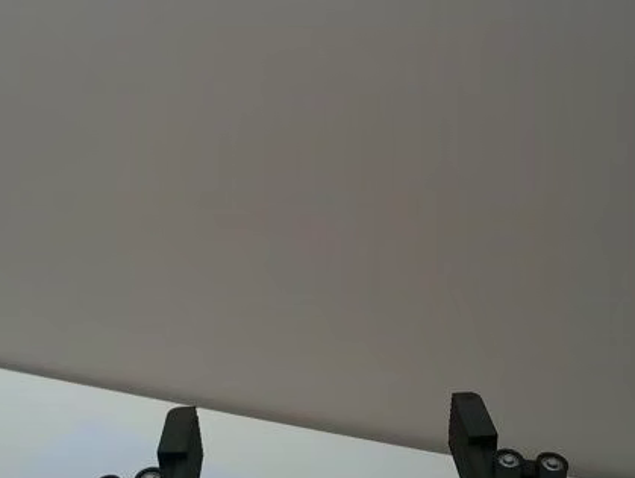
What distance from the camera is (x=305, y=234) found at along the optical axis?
0.417 metres

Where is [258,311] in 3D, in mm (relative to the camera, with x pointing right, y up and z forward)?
(-45, -56, 454)

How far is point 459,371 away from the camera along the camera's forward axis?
1.385ft

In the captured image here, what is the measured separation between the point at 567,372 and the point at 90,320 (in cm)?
38.1

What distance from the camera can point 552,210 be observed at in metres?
0.360

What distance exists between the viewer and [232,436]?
1.502 feet

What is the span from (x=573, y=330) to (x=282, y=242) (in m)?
0.203

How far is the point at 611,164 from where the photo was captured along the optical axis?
34.1 cm

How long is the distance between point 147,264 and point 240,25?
0.654 feet

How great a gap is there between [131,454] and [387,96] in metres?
0.310

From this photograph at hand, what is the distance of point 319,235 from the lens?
41.4cm

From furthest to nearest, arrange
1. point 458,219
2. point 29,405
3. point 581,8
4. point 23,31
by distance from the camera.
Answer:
point 29,405
point 23,31
point 458,219
point 581,8

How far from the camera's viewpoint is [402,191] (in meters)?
0.384

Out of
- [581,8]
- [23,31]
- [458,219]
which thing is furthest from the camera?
[23,31]

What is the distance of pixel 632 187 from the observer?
0.341 metres

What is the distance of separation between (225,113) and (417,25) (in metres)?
0.136

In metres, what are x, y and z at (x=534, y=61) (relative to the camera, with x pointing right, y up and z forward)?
(0.119, 0.097, 0.332)

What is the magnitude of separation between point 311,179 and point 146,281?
0.557 feet

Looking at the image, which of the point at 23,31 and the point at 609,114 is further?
the point at 23,31

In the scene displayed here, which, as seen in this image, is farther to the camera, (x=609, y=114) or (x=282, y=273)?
(x=282, y=273)

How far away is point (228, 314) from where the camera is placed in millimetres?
464

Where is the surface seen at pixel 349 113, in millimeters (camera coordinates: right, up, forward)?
(20, 78, 374)
